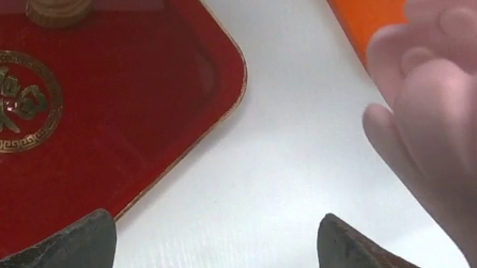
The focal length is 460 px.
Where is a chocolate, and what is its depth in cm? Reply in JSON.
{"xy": [59, 0], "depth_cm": 24.9}
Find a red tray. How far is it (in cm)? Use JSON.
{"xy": [134, 120], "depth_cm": 27.7}
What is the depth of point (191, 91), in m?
0.290
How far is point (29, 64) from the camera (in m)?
0.255
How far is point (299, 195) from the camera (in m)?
0.324
